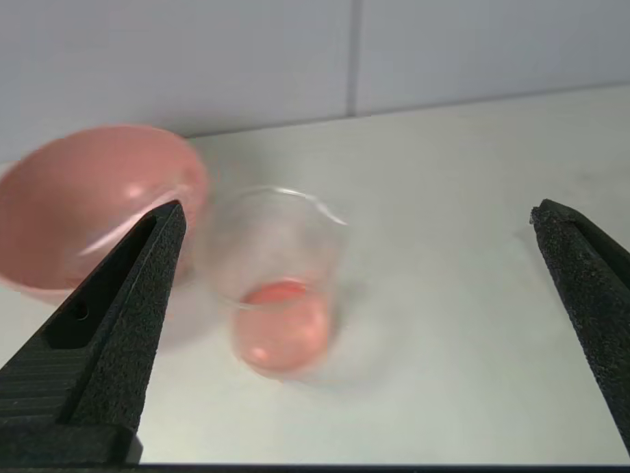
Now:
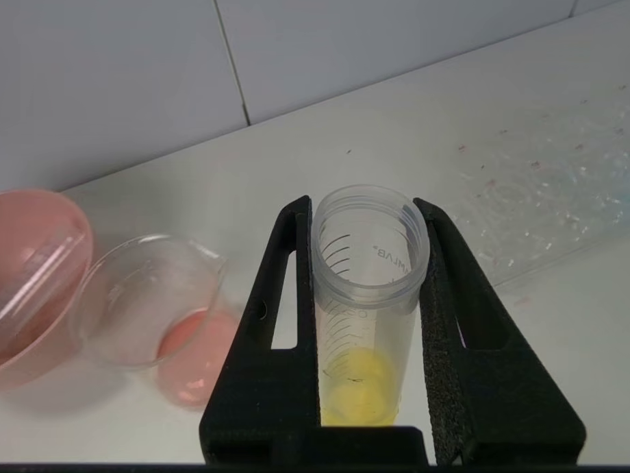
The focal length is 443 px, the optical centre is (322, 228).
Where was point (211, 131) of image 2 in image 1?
[317, 115]
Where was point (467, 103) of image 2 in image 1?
[576, 135]
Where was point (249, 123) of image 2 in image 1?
[351, 115]
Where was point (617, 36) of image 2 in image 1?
out of view
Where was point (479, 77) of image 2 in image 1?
[590, 113]
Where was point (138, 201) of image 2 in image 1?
[237, 166]
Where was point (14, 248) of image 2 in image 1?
[120, 183]
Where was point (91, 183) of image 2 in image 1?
[193, 141]
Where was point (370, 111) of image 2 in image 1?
[476, 125]
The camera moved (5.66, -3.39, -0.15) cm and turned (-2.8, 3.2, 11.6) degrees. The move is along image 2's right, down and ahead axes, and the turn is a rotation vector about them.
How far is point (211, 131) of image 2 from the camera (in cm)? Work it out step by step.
In image 1: (317, 115)
Lens distortion: small
With the camera's turn undone = (317, 115) rotated by (2.8, -3.2, -11.6) degrees = (267, 97)
Shift in x = 267 − 211 = 56 px
Pixels from centre = 267 − 322 = -55 px
Depth = (focal length × move right − pixels from centre × move ahead) ÷ shift = (443 × 5.66 − (-55) × (-0.15)) ÷ 56 = (2507.38 − 8.25) ÷ 56 = 2499.13 ÷ 56 = 44.6 cm
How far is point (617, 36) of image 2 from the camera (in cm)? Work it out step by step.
In image 1: out of view, so can't triangulate
Depth ≈ 48.8 cm
